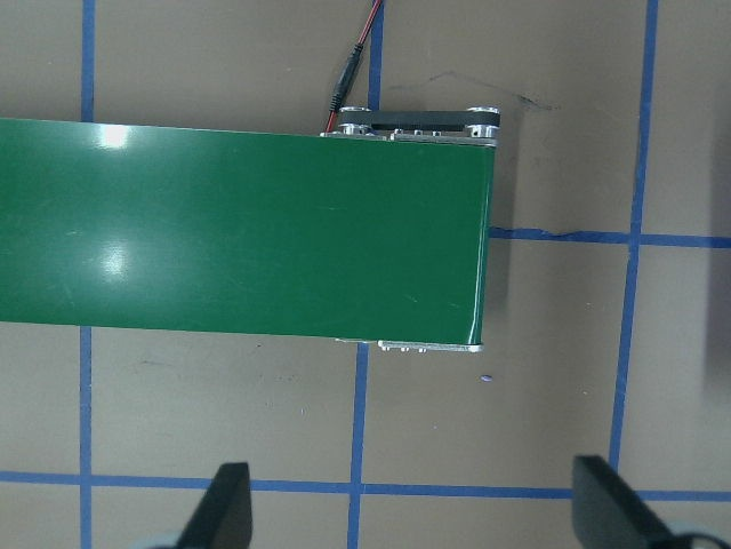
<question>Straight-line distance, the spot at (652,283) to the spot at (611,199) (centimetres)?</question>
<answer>approx 8.5 centimetres</answer>
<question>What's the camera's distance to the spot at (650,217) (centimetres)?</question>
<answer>About 47.1 centimetres from the camera.</answer>
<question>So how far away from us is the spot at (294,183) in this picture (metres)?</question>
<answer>The depth is 0.389 metres.</answer>
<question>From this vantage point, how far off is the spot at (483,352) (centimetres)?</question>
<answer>Roughly 47.8 centimetres from the viewpoint.</answer>
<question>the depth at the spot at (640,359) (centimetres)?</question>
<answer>It's roughly 48.4 centimetres from the lens.</answer>
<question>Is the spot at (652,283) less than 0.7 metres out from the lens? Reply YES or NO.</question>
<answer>YES.</answer>
